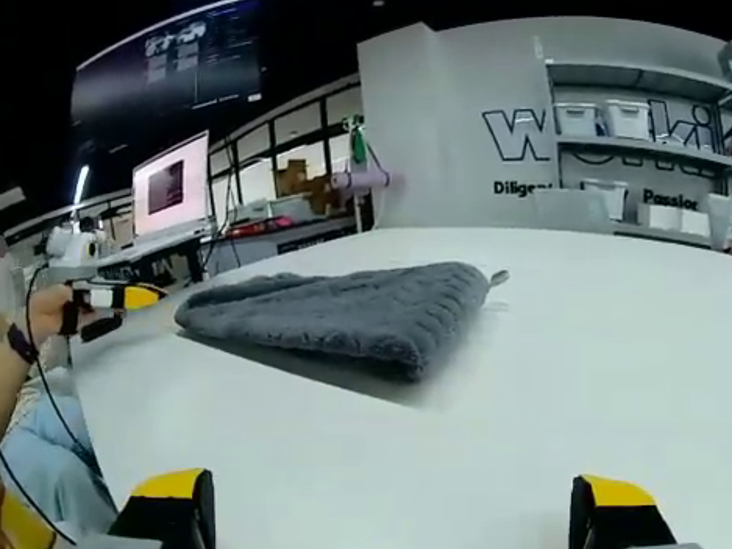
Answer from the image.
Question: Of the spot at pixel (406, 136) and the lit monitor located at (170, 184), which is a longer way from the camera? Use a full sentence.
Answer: Of the spot at pixel (406, 136) and the lit monitor located at (170, 184), the more remote from the camera is the spot at pixel (406, 136).

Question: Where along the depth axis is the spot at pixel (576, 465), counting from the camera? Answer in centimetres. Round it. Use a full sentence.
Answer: The camera sees the spot at pixel (576, 465) at a depth of 12 centimetres.

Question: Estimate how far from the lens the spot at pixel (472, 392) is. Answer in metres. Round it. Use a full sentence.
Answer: The z-distance from the camera to the spot at pixel (472, 392) is 0.20 metres.

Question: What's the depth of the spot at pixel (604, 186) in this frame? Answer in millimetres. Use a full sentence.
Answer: In camera coordinates, the spot at pixel (604, 186) has a depth of 1709 millimetres.

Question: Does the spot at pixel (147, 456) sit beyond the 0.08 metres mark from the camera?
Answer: Yes.

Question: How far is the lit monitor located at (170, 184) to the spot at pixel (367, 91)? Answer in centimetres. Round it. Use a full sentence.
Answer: Taking depth into account, the lit monitor located at (170, 184) and the spot at pixel (367, 91) are 260 centimetres apart.

